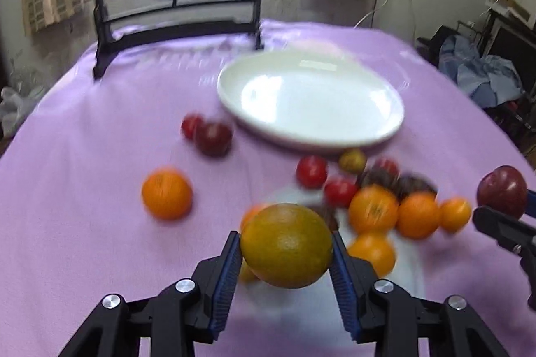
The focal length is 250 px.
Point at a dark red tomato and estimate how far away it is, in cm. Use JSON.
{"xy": [311, 170], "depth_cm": 22.9}
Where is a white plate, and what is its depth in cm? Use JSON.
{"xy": [302, 99], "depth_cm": 34.5}
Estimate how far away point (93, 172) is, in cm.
22.8
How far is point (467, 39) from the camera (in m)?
0.885
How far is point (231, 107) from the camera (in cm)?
26.4
